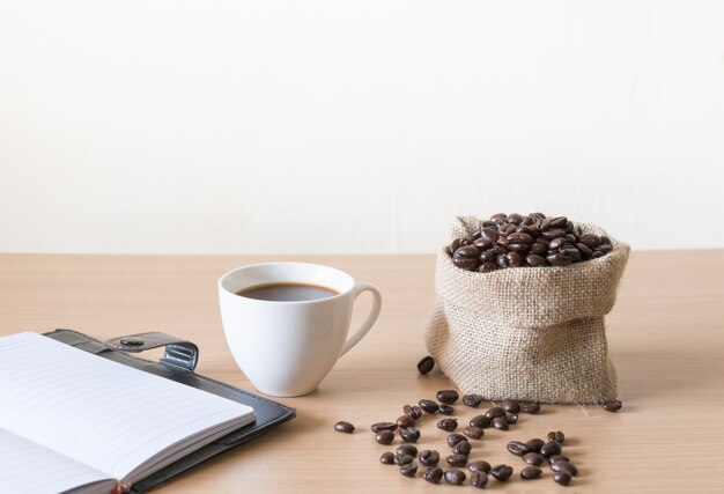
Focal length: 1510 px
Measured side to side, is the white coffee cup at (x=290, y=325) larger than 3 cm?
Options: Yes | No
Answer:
Yes
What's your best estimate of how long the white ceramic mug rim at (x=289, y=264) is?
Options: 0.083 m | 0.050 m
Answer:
0.083 m
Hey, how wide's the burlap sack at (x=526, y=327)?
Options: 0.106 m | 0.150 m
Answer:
0.106 m
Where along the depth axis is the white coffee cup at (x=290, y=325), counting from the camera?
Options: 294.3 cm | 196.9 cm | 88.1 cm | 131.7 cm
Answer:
88.1 cm
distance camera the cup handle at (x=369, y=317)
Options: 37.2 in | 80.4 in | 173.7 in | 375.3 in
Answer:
37.2 in
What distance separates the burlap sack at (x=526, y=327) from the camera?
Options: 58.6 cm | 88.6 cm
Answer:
88.6 cm
